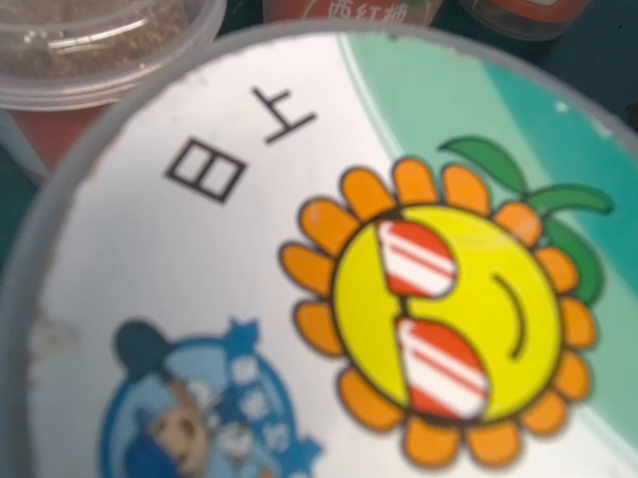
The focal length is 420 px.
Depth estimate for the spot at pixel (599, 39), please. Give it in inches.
8.6

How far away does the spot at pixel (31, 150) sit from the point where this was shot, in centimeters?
9.7

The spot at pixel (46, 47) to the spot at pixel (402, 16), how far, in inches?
3.9

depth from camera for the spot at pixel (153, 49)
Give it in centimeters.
8.7

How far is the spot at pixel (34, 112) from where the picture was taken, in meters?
0.084

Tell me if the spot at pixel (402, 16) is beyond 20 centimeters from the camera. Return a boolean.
False

